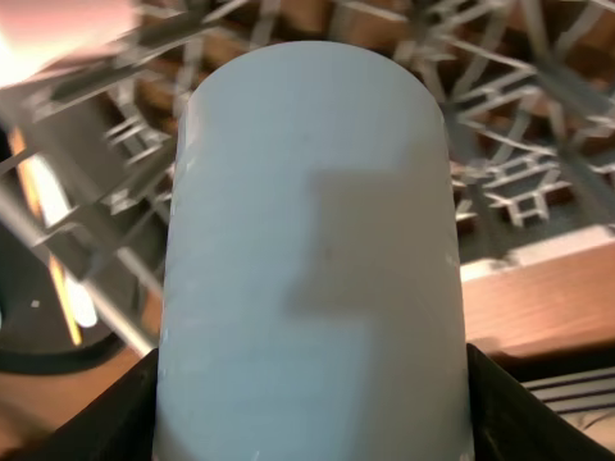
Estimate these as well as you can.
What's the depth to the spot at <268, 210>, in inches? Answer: About 2.9 inches.
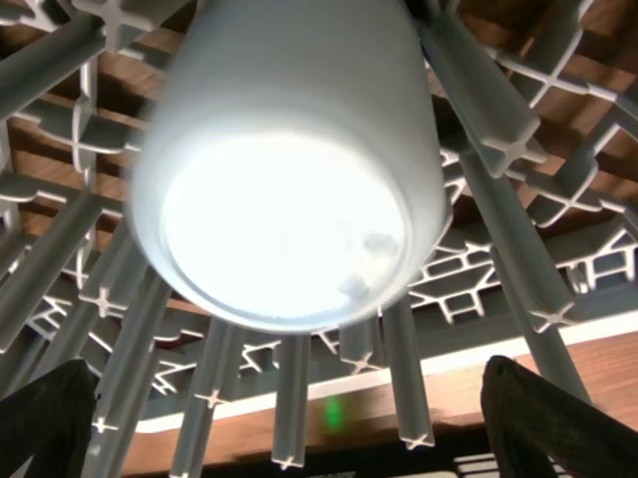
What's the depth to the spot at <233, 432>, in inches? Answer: About 14.3 inches.
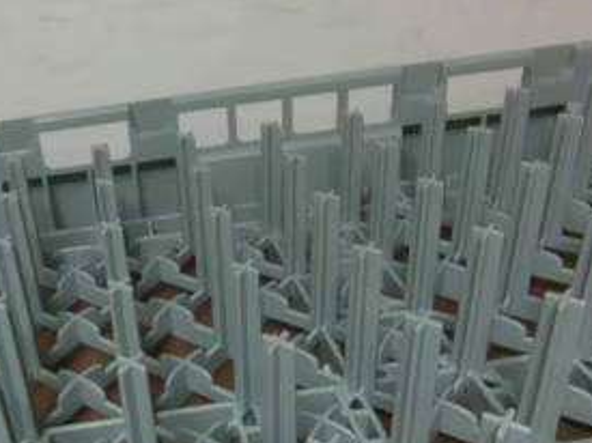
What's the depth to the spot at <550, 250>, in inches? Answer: About 19.3 inches.
